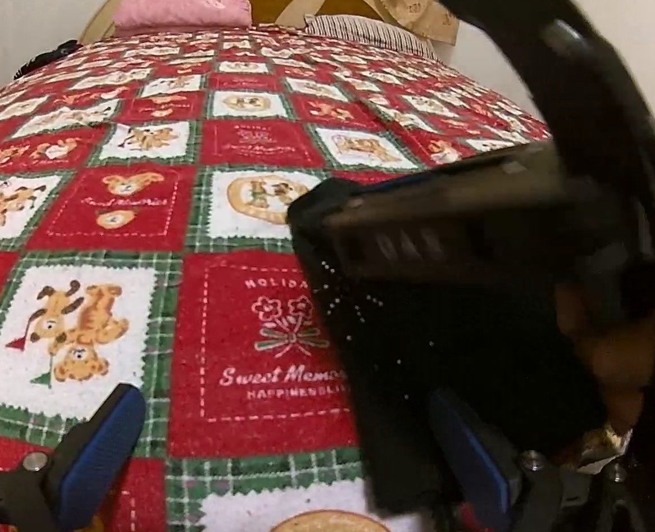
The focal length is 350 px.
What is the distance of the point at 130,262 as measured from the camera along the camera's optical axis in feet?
0.468

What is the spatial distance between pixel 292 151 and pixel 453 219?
0.214m

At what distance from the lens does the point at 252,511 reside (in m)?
0.083

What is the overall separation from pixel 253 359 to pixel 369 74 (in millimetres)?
667

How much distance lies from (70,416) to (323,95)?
427mm

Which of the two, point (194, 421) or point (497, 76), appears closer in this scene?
point (194, 421)

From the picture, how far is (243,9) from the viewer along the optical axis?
3.659 ft

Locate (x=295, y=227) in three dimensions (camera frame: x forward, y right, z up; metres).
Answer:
(0.176, -0.016, 0.020)

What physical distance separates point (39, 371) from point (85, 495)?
0.066m

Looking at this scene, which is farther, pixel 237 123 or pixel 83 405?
pixel 237 123

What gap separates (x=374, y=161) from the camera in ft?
0.914

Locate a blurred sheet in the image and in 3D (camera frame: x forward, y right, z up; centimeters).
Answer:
(436,354), at (13.0, 4.4, -3.4)

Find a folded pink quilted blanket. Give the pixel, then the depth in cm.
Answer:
[185, 3], 100.1 cm

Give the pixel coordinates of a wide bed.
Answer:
(159,140)

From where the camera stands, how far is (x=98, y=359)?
105mm

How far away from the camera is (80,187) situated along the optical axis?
0.181 meters

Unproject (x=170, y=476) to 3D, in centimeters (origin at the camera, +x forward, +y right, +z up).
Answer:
(8.4, -4.6, -6.4)

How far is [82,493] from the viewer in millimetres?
54

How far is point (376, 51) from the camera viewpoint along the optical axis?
1065mm

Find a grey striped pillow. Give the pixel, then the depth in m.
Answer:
(368,28), 1.315 m

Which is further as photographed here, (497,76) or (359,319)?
(497,76)
